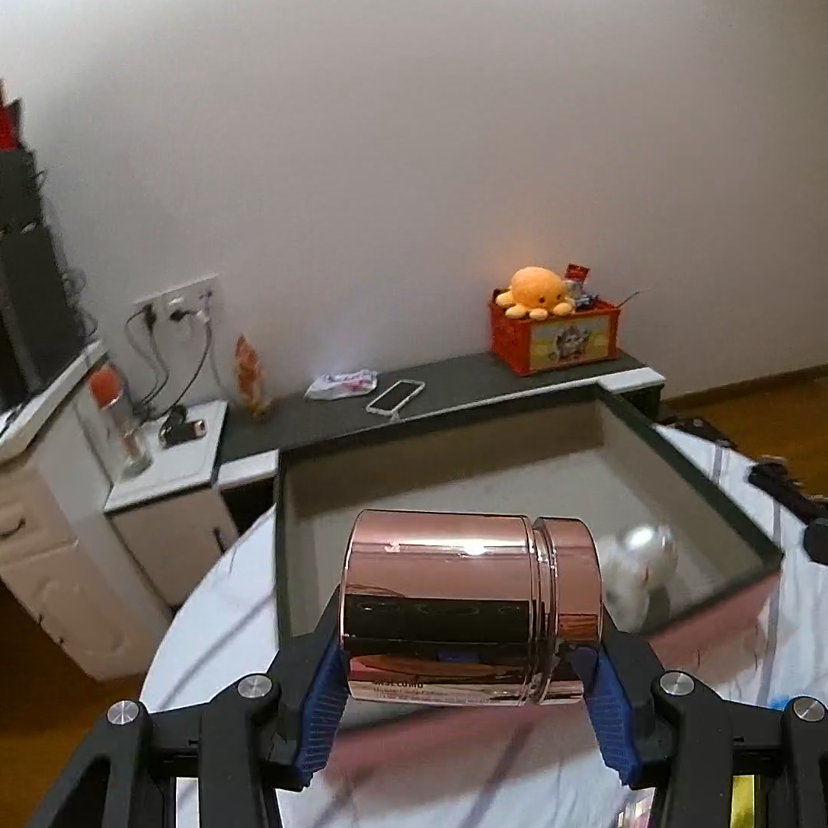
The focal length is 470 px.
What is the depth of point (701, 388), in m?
1.82
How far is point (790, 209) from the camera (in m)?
1.42
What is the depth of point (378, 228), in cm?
110.0
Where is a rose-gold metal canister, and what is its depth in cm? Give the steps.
Position in the image: (456, 606)
Opposite edges: (340, 604), (601, 614)
Size in pixels = sqrt((601 - 340)^2 + (614 - 604)^2) = 261 px
Real size ≈ 5.3 cm
Depth = focal length * real size / size in pixels = 470 * 5.3 / 261 = 9.5 cm
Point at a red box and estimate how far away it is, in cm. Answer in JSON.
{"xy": [587, 335], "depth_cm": 123.8}
